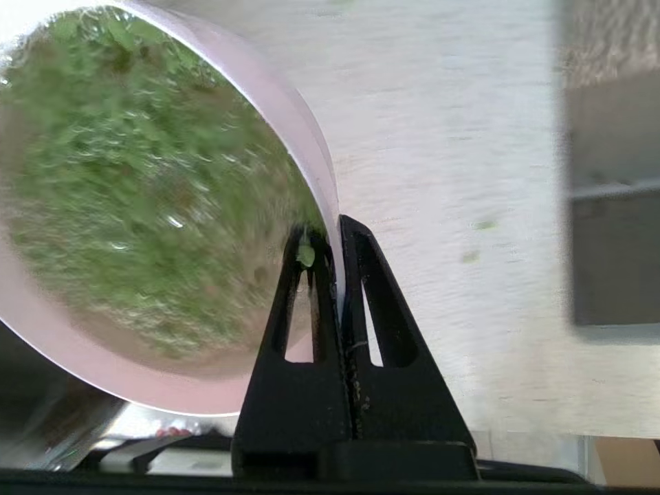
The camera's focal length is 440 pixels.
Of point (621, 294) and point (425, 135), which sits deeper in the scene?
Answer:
point (621, 294)
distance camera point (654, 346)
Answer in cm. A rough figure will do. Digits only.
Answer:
33
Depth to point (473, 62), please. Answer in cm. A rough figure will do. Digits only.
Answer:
27
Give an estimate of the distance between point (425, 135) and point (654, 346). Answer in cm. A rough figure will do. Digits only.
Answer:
22
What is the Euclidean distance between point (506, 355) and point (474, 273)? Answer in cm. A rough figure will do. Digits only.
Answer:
8
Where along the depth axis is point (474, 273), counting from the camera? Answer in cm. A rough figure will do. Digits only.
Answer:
33
